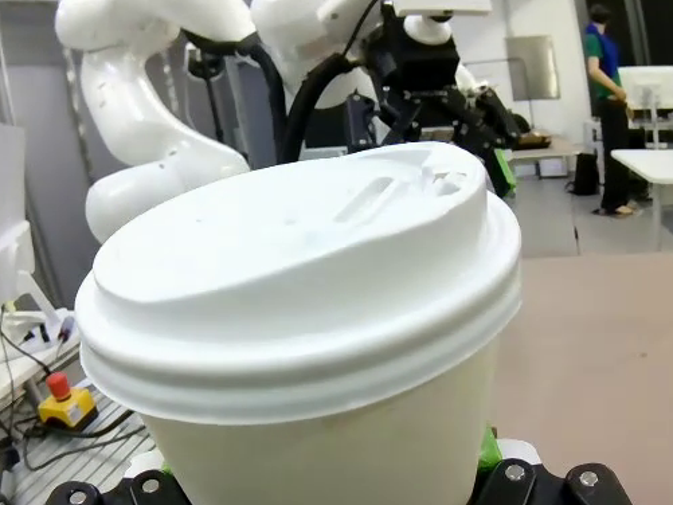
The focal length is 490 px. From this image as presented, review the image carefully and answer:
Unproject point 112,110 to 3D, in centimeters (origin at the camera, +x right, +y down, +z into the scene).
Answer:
(-33.4, -21.8, 66.5)

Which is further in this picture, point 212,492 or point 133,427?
point 133,427

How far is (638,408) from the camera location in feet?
1.194

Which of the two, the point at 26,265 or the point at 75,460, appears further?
the point at 26,265

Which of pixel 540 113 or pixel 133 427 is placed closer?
pixel 133 427

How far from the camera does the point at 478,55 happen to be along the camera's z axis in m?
5.404

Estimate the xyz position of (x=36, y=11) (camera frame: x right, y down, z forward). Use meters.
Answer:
(-2.264, -1.914, 2.960)

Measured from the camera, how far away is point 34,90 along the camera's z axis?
3.031 m

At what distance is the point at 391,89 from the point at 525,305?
0.350 meters

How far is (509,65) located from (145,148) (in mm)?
5586

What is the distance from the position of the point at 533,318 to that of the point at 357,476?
0.554m

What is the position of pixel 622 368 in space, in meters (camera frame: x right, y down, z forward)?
(0.291, 0.112, 0.428)

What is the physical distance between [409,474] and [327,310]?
0.035 m

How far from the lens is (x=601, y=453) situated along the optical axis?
329 mm

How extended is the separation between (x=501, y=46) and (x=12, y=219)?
5.642m

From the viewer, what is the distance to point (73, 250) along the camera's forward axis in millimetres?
3390

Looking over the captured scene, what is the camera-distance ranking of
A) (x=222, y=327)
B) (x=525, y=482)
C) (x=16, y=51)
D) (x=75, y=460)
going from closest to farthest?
(x=222, y=327)
(x=525, y=482)
(x=75, y=460)
(x=16, y=51)

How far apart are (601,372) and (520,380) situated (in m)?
0.086

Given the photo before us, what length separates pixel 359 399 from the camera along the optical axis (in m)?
0.061

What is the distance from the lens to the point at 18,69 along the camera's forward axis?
2846 millimetres

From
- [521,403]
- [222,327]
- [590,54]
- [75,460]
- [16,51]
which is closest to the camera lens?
[222,327]

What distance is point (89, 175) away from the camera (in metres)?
3.614

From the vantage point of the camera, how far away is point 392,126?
1.306 feet
